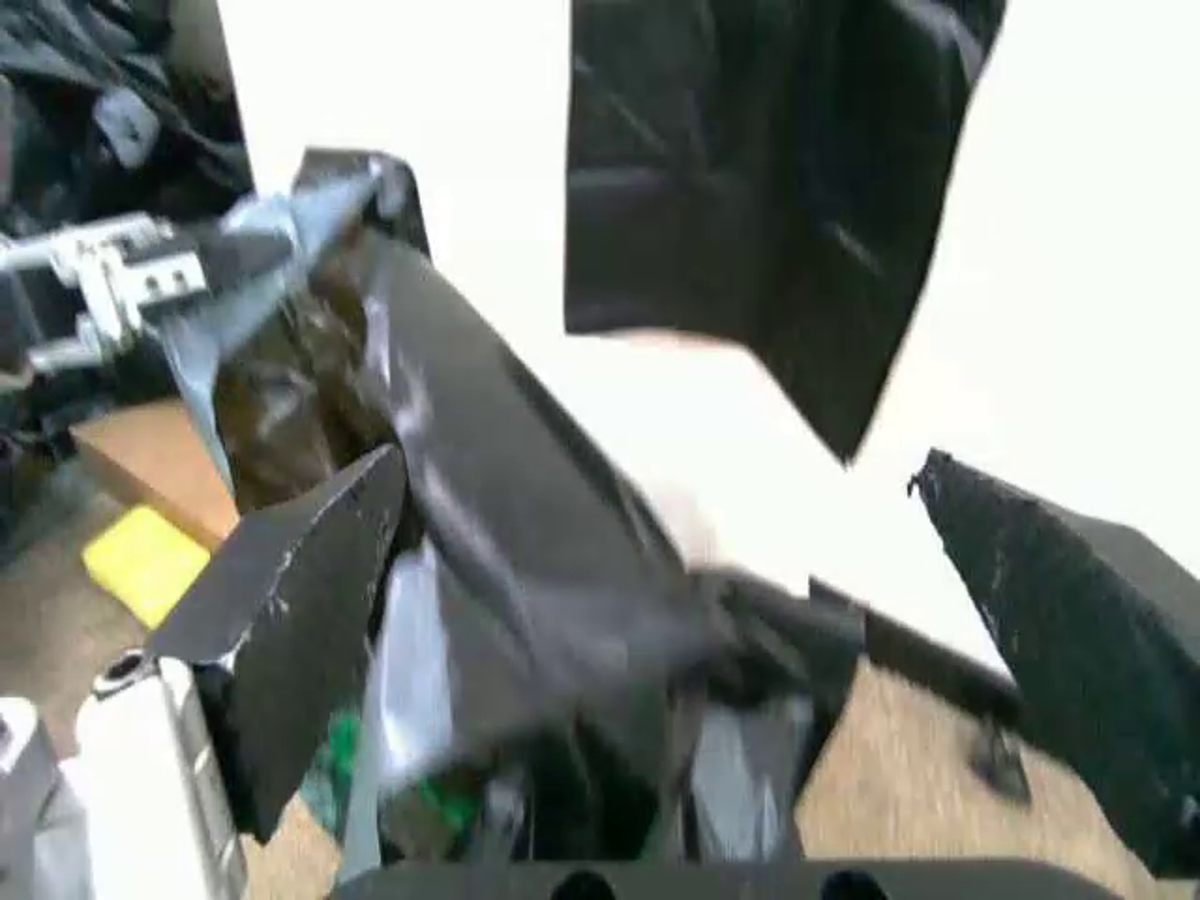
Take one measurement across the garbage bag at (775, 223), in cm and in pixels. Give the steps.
Real size ~ 26.7 cm
Opposite edges: (567, 216), (936, 229)
Size in pixels = sqrt((936 - 567)**2 + (229 - 216)**2) = 369 px
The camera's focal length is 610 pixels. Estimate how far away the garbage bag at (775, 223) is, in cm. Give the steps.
Distance from the camera = focal length * real size / size in pixels = 610 * 26.7 / 369 = 44.1 cm
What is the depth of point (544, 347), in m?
0.657
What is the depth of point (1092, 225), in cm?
39.8
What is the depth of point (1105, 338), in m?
0.420
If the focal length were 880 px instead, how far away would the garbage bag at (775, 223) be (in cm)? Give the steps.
Distance from the camera = focal length * real size / size in pixels = 880 * 26.7 / 369 = 63.7 cm
